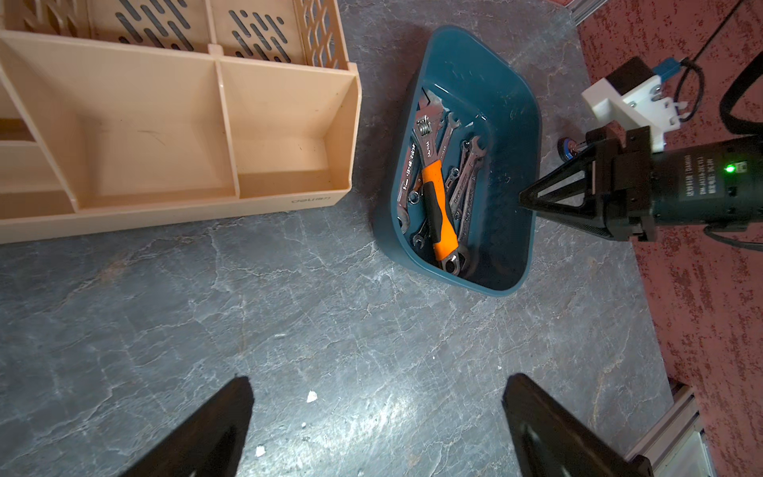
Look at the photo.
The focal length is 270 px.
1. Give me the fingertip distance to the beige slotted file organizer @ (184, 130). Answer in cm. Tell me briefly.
Estimated at 20 cm.
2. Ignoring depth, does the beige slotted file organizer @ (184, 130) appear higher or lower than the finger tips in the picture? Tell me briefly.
The beige slotted file organizer @ (184, 130) is higher in the picture.
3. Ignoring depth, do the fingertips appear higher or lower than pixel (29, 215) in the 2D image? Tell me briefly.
In the 2D image, the fingertips appear lower than pixel (29, 215).
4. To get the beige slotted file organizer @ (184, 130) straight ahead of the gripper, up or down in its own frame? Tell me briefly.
Go up.
